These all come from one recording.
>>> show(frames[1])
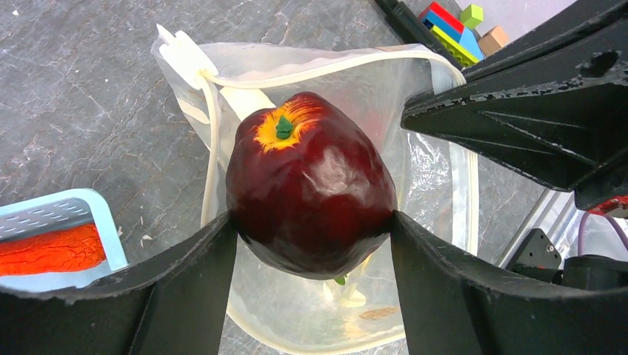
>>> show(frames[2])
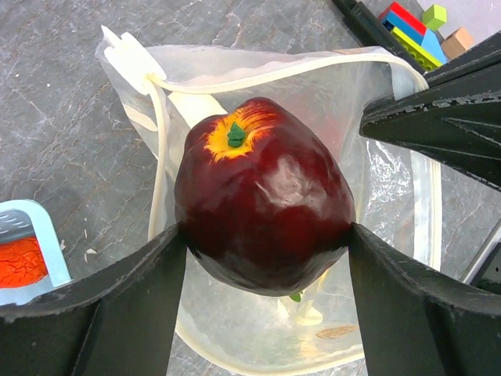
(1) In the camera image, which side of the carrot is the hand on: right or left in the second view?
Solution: right
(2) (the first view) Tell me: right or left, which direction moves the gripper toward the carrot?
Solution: left
